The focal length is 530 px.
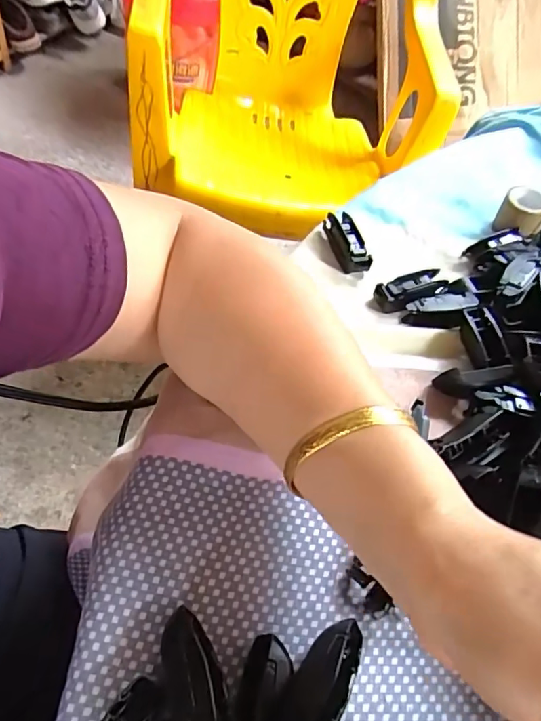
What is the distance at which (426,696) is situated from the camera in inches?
8.31

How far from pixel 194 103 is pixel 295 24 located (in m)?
0.272

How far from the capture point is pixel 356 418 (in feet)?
0.622

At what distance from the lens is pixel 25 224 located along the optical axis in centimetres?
21.0

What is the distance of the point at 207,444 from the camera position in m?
0.263

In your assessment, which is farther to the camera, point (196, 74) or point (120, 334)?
point (196, 74)

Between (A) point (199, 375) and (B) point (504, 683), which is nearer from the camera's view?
(B) point (504, 683)

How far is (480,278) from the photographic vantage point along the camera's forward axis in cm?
36.1

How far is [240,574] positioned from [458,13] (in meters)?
2.084

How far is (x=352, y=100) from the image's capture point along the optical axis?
224.8 cm

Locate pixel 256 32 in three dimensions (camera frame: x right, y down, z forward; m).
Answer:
(-0.027, -0.691, 1.262)

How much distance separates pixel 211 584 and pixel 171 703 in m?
0.052

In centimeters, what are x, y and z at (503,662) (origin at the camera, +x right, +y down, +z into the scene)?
(6.0, 7.8, 12.4)

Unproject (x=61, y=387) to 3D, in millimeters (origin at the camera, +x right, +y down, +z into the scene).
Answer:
(-465, 71, 1198)

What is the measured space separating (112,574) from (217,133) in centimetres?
122.6

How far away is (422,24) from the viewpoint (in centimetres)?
118.7

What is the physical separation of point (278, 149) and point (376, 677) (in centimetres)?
121.5

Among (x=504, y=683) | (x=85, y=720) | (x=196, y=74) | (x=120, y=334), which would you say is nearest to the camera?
(x=504, y=683)

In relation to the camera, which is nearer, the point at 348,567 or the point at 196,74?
the point at 348,567

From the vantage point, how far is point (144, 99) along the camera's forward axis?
3.104 ft

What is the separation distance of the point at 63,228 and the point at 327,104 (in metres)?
1.204

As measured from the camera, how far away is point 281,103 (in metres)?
1.319

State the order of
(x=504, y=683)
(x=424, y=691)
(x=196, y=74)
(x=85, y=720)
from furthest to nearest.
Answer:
(x=196, y=74)
(x=424, y=691)
(x=85, y=720)
(x=504, y=683)
